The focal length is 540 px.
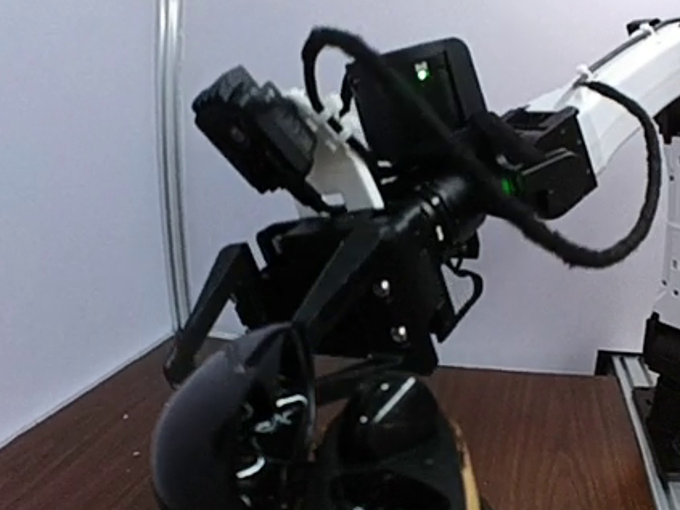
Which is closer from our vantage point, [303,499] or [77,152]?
[303,499]

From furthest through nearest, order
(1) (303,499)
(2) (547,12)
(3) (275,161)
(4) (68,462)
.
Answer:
(2) (547,12)
(4) (68,462)
(3) (275,161)
(1) (303,499)

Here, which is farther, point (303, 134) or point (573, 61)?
point (573, 61)

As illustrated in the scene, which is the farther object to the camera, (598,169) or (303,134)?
(598,169)

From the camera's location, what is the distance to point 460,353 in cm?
82.6

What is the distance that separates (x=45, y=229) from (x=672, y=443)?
80.5cm

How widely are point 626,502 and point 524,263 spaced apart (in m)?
0.398

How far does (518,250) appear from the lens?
758mm

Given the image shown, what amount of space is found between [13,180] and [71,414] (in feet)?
0.983

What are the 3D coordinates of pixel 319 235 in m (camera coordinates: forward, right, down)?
(0.239, -0.009, -0.008)

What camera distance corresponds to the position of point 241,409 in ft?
0.231

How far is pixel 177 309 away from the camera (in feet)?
3.114

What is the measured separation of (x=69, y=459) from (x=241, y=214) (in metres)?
0.483

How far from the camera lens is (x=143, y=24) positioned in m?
0.791

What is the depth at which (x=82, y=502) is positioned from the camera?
458 millimetres

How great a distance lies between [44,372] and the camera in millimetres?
642

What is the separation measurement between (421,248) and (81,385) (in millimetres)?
659

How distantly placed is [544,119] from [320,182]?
172mm

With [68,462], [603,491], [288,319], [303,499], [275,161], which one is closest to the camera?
[303,499]

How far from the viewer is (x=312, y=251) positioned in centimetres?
24.4

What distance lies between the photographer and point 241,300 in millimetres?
262

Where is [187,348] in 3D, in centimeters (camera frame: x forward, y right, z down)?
(23.5, -6.9, 4.2)

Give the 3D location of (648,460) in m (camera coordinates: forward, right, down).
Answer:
(0.491, 0.329, 0.227)
